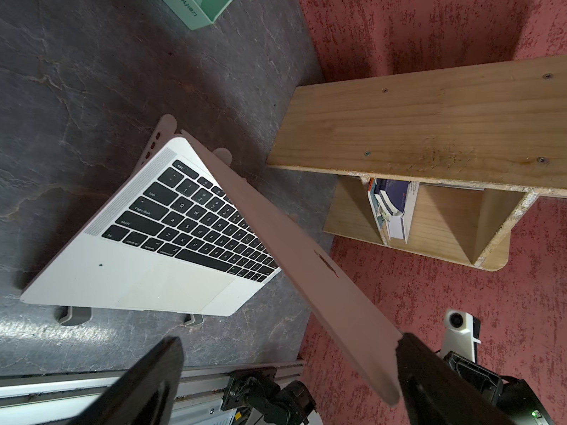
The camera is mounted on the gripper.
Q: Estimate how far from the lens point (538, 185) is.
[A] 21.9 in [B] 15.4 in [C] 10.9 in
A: [C] 10.9 in
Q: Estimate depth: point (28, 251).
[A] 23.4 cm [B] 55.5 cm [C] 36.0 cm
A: [A] 23.4 cm
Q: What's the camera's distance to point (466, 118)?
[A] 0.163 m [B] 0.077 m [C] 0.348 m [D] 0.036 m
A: [C] 0.348 m
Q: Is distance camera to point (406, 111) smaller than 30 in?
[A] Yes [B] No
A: [A] Yes
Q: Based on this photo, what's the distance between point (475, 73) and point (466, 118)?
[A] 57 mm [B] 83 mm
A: [B] 83 mm
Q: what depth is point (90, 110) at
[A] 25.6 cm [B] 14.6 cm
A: [A] 25.6 cm
